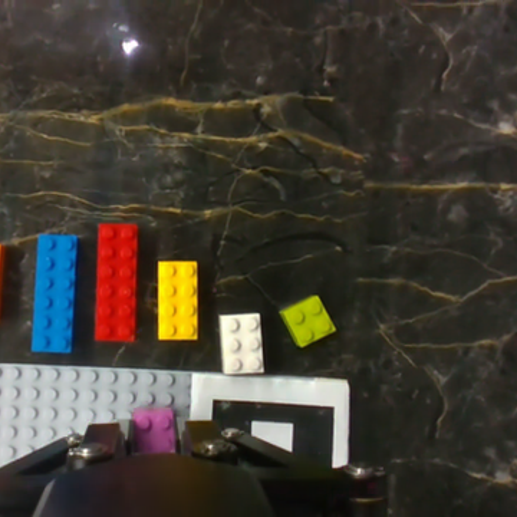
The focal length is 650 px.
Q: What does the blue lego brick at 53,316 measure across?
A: 0.016 m
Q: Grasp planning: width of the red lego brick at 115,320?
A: 0.016 m
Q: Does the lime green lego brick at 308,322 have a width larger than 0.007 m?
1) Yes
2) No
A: 1
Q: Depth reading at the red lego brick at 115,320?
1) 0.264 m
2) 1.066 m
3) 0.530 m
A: 1
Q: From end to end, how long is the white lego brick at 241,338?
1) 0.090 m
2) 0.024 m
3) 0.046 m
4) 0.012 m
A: 2
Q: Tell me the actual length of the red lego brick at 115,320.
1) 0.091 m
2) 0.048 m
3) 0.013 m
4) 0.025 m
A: 2
